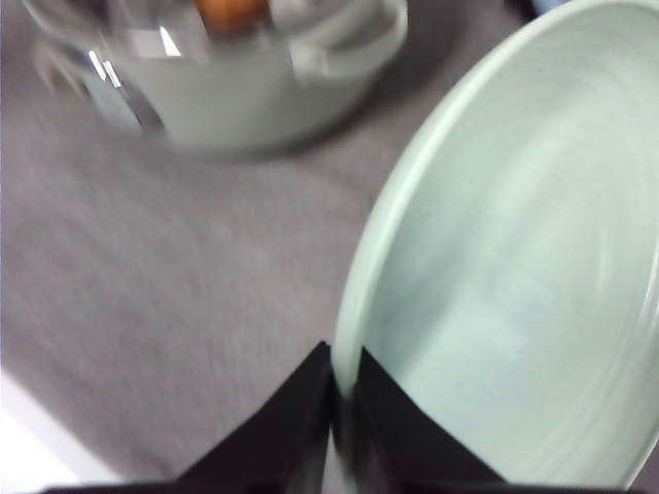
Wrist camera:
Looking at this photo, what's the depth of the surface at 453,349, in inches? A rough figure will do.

Depth: 6 inches.

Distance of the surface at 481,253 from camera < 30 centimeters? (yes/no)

Yes.

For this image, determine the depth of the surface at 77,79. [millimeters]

Depth: 282 millimeters.

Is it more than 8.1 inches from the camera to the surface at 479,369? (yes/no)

No.

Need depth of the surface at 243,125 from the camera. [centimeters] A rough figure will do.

The depth is 30 centimeters.

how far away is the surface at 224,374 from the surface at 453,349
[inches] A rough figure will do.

8 inches

